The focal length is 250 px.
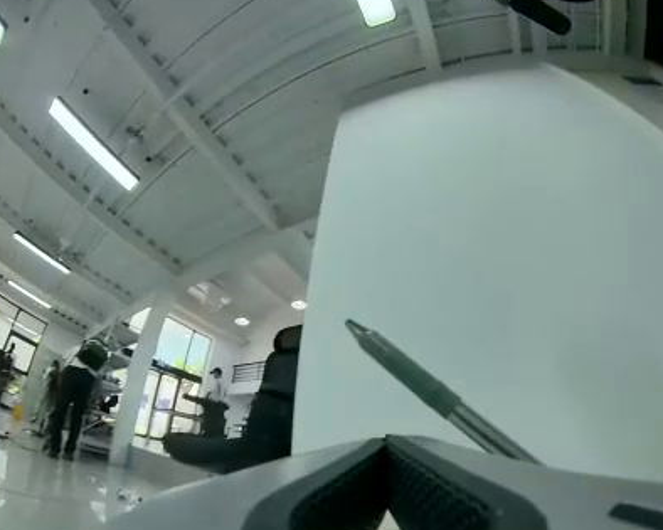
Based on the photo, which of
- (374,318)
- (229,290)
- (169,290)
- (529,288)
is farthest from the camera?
(229,290)

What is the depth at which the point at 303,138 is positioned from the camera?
2.514 metres

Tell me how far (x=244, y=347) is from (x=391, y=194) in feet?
24.397

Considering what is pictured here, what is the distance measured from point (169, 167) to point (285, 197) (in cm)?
138.2

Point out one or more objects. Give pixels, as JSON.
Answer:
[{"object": "handle", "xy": [436, 394]}]

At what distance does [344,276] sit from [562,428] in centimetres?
64.6

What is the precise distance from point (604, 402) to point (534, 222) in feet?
1.538

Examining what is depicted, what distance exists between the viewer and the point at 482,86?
48.13 inches

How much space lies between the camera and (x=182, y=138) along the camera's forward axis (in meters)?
2.495

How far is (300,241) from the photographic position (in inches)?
130.84

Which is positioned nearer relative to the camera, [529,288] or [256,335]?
[529,288]

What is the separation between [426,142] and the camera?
102.4cm

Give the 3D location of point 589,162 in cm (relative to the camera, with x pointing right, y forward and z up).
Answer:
(80.6, 55.6, 38.8)

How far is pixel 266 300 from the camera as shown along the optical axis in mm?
7060

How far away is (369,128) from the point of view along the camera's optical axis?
1.392 meters

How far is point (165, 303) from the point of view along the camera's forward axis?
13.018 feet

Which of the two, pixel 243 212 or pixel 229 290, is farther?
pixel 229 290

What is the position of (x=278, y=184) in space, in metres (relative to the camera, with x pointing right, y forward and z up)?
(-0.610, 2.936, 0.918)
